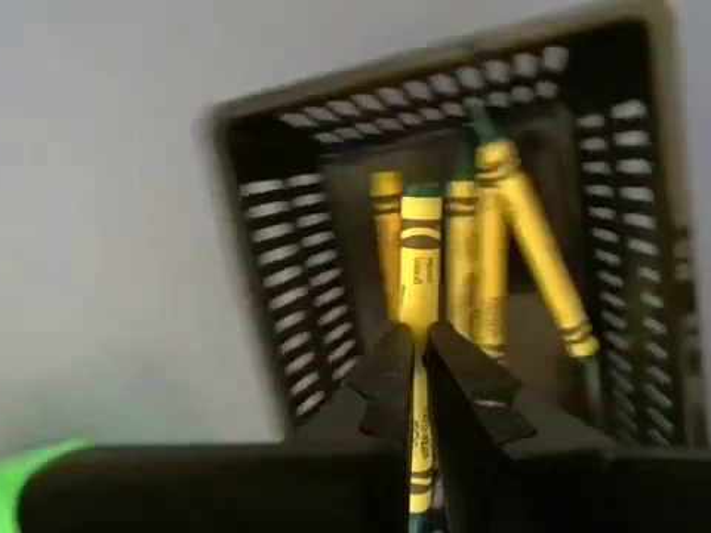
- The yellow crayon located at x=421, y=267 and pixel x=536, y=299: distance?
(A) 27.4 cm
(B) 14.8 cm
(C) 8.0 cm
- C
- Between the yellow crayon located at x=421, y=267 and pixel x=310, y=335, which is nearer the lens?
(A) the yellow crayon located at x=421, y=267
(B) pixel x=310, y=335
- A
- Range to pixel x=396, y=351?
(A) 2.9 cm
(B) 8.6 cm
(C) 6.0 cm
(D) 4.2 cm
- B
